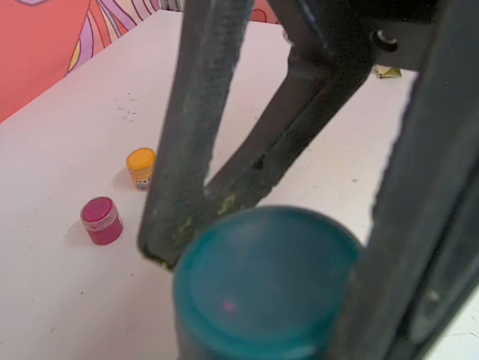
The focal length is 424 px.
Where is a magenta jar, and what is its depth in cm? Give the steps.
Location: (101, 221)
Endpoints: (91, 199), (112, 241)
Apparent size = sqrt((112 - 91)^2 + (241 - 199)^2) = 47 px
Physical size ≈ 4.5 cm
Distance = focal length * physical size / apparent size = 424 * 4.5 / 47 = 40.6 cm
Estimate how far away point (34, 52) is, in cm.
67.3
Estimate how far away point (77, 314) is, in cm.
37.8
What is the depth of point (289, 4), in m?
0.10
